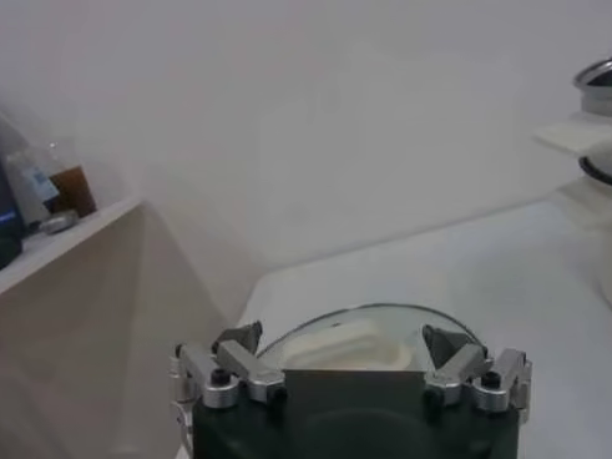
Measured from the camera, the closer of the spot at pixel (91, 116) and the spot at pixel (562, 302) is the spot at pixel (562, 302).
Measured from the camera, the spot at pixel (496, 213) is 64.2 centimetres away.
Between the spot at pixel (21, 343) and the spot at pixel (236, 253), the one that comes first in depth is the spot at pixel (236, 253).
Seen from the camera, the spot at pixel (195, 227) lies at a depth of 76.4 centimetres.
From the look of it, the spot at pixel (562, 101) is 58.7 centimetres from the camera.
distance from the spot at pixel (195, 227) to the spot at pixel (496, 213) is roughly 52.4 centimetres
